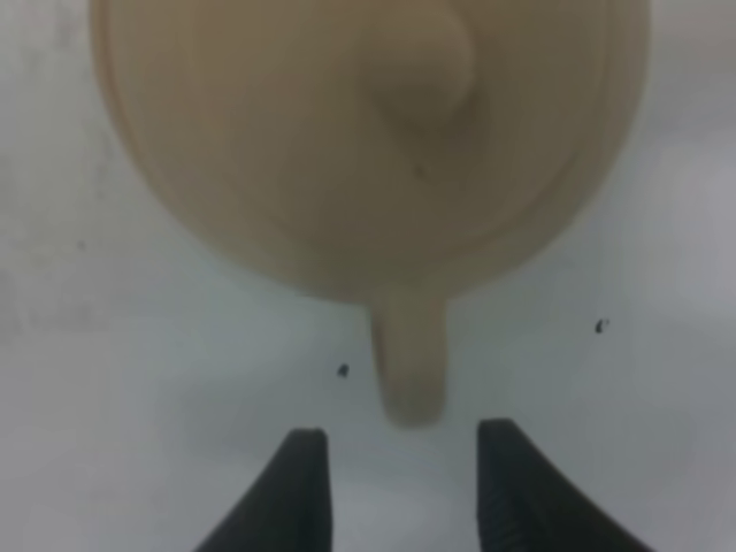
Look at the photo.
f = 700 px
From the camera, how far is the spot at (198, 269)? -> 0.182 m, roughly.
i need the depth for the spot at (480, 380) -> Looks like 0.204 m.
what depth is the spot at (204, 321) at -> Depth: 0.187 m.
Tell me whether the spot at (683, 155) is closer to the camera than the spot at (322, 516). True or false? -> False
